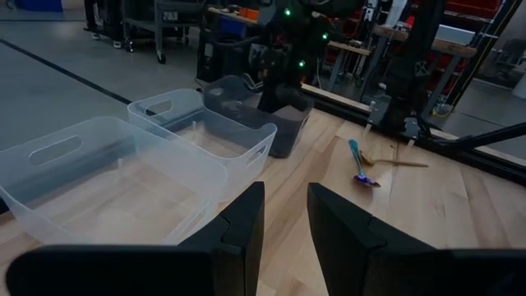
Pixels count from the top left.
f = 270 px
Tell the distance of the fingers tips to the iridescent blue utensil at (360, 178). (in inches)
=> 15.2
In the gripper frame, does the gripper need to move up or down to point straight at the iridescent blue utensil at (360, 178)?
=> down
